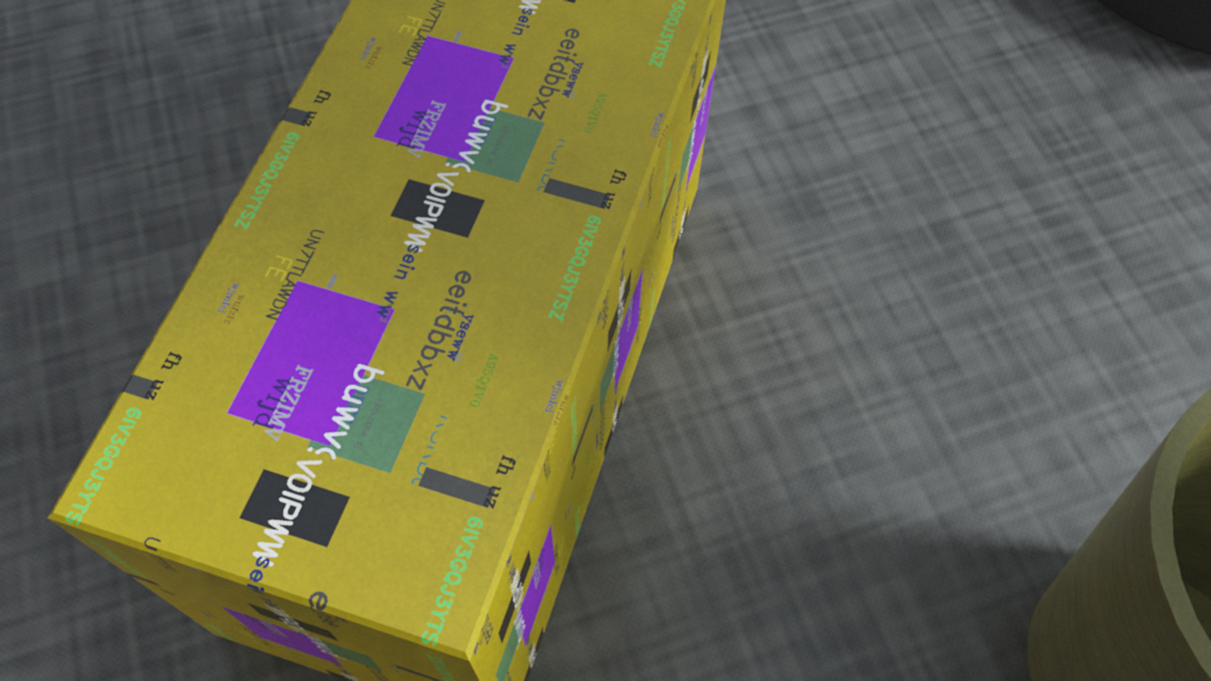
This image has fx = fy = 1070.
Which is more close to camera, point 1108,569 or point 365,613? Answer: point 365,613
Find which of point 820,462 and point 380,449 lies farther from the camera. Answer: point 820,462
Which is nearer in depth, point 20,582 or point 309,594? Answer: point 309,594
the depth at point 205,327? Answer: 16.1 cm
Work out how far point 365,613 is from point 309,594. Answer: 0.8 cm
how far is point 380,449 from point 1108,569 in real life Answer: 11.3 cm
